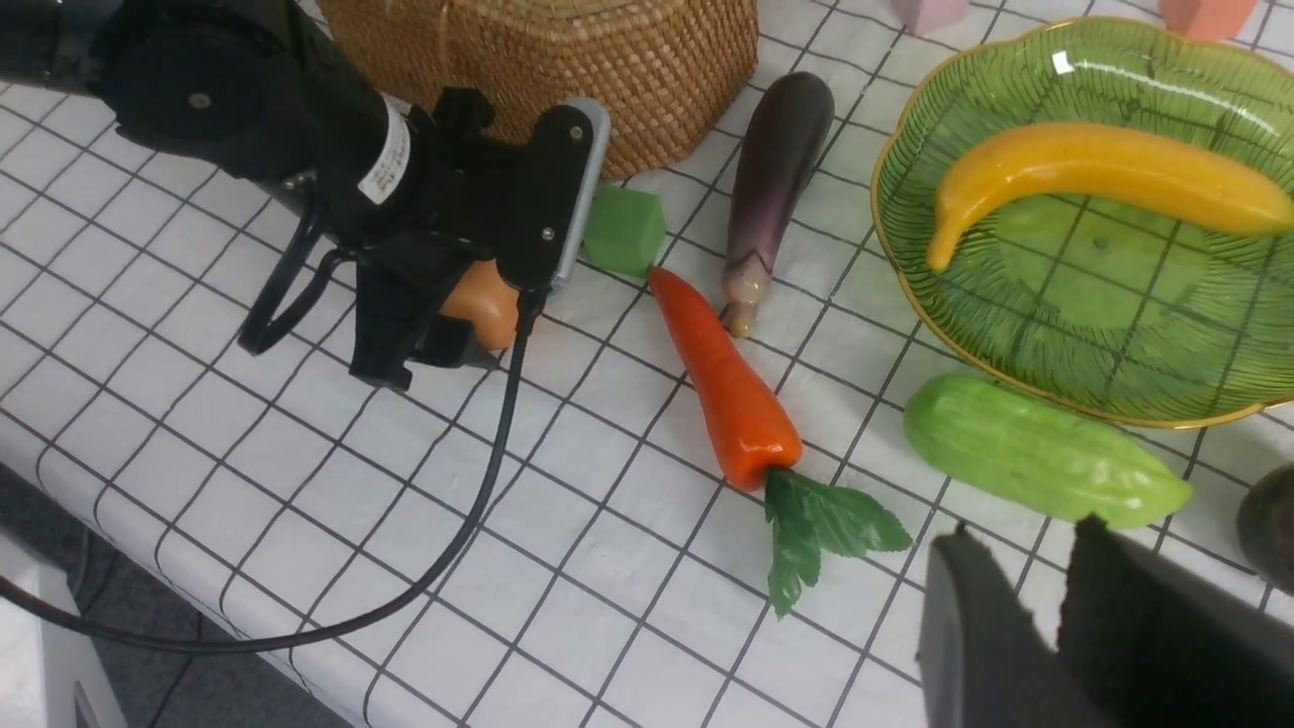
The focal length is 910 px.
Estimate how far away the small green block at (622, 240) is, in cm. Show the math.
Actual size ≈ 4.6 cm
Opposite edges: (614, 272), (636, 191)
Size in pixels = √((636 − 614)² + (272 − 191)²) = 84 px
Distance = focal length × actual size / size in pixels = 910 × 4.6 / 84 = 49.8 cm
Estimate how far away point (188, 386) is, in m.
0.522
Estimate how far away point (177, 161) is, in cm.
60.0
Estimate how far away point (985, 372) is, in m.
0.437
